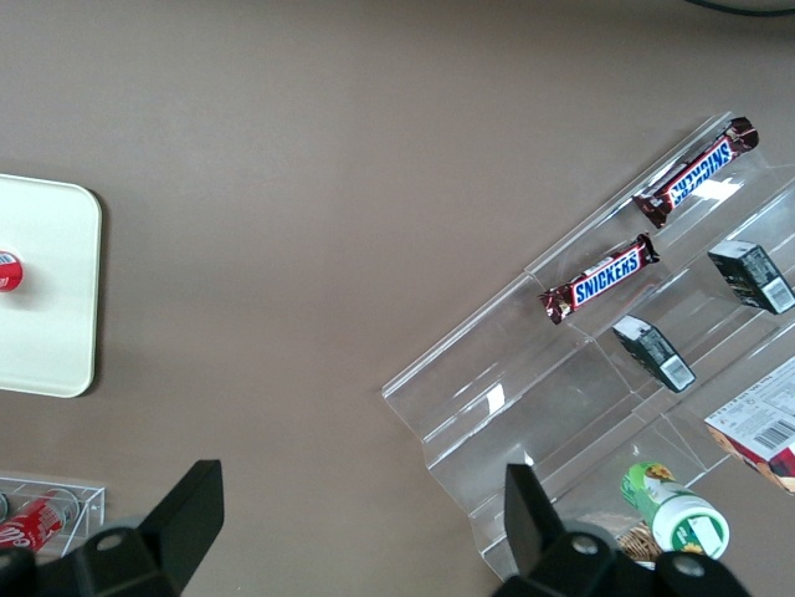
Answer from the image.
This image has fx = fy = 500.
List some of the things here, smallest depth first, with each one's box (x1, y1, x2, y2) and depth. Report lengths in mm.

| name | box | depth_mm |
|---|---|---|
| small black box | [612, 316, 696, 393] | 468 |
| chocolate bar | [539, 234, 658, 325] | 531 |
| clear plastic bin | [599, 254, 776, 408] | 596 |
| clear plastic bin | [555, 418, 708, 536] | 599 |
| clear plastic display rack | [383, 113, 795, 578] | 600 |
| clear plastic bin | [429, 342, 640, 512] | 613 |

